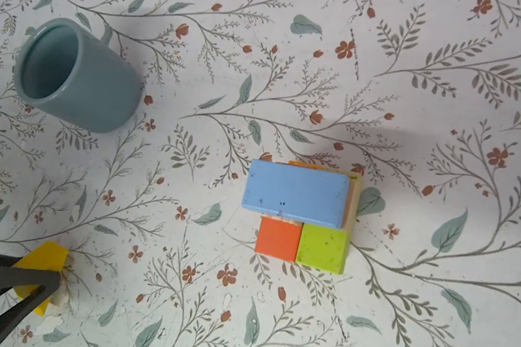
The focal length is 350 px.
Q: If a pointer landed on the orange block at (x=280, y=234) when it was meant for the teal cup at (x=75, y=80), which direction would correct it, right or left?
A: Left
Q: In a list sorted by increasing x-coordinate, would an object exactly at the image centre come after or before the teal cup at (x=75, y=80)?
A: After
